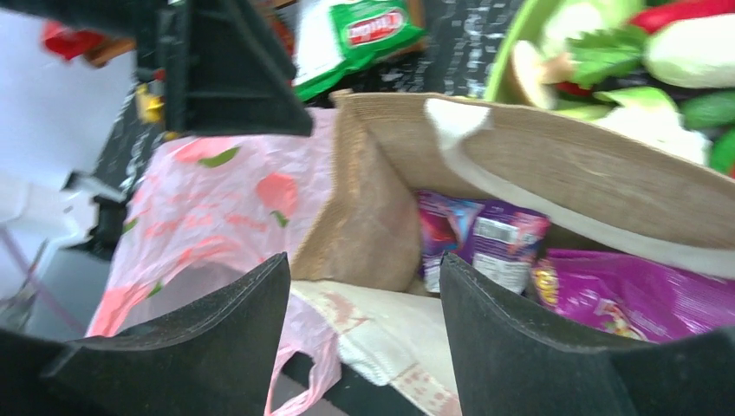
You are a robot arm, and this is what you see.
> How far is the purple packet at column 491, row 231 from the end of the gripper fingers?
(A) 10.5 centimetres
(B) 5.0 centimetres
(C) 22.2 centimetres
(C)
